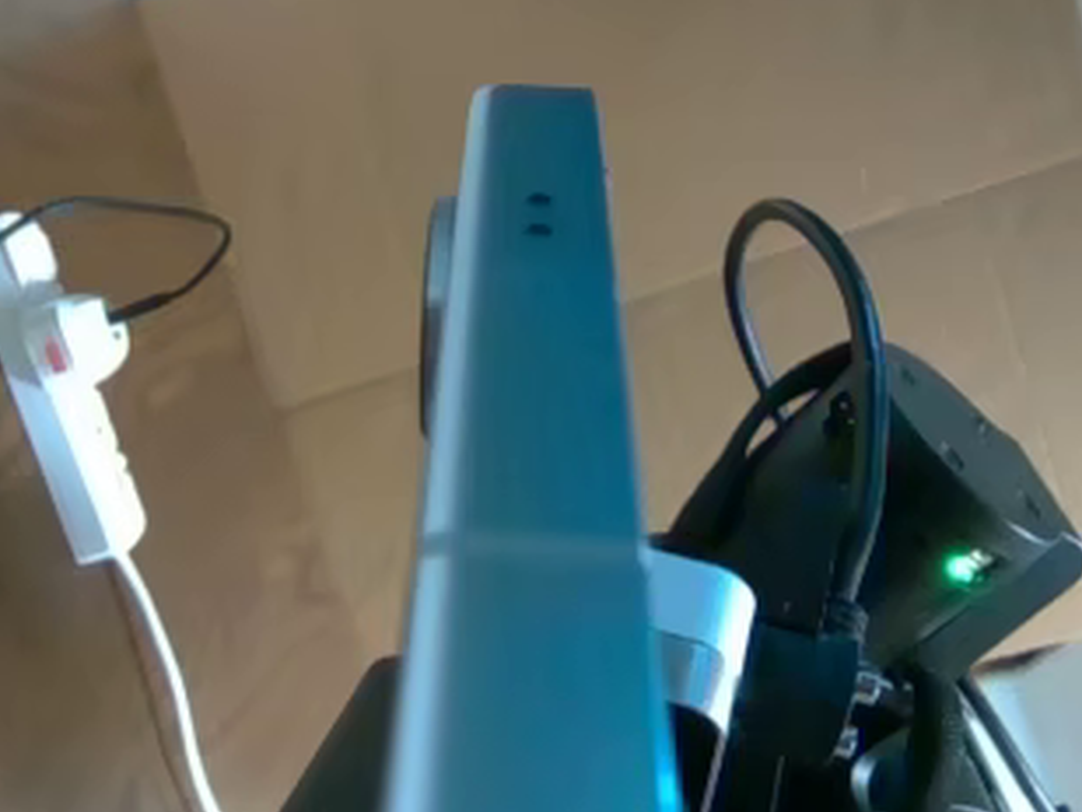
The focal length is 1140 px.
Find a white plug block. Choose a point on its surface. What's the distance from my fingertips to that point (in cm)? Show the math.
Where the fingertips would meet: pixel (463, 726), depth: about 9.5 cm
White plug block: pixel (57, 341), depth: about 62.3 cm
Forward = object depth - fingertip depth = 62.3 - 9.5 = 52.8 cm
Right of the fingertips: about -22.8 cm
Down from the fingertips: about -2.4 cm
Distance = sqrt(forward^2 + right^2 + down^2) = sqrt(52.8^2 + (-22.8)^2 + (-2.4)^2) = 57.6 cm
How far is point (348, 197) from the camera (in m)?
1.057
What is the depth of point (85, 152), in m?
0.847
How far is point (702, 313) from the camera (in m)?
1.016
